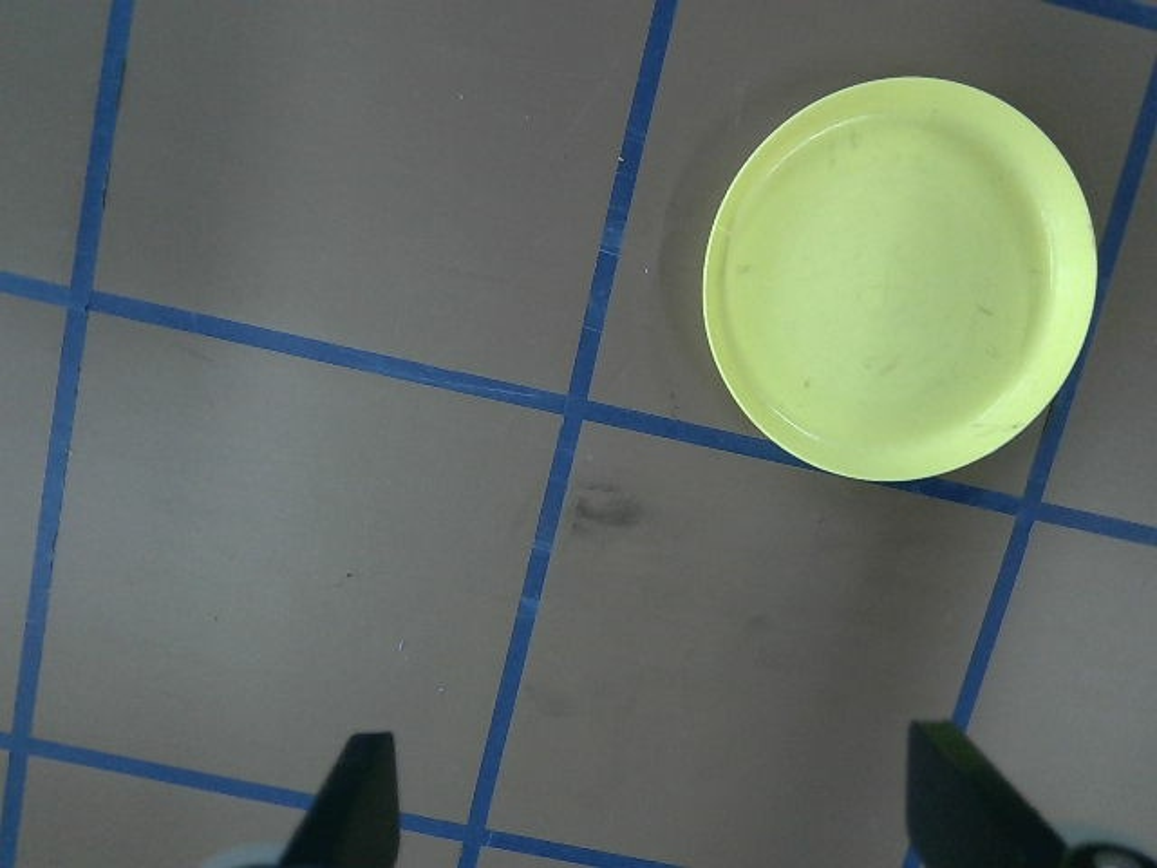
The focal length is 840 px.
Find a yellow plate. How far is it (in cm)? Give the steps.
Location: (899, 277)
Endpoints: (802, 460), (996, 99)
Apparent size = √((996 − 802)² + (460 − 99)²) = 410 px
Real size ≈ 18.5 cm
Distance from the camera = focal length × real size ÷ apparent size = 840 × 18.5 ÷ 410 = 37.9 cm
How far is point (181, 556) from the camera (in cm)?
42.4
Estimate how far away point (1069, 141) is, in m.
0.397
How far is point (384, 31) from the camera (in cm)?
38.4
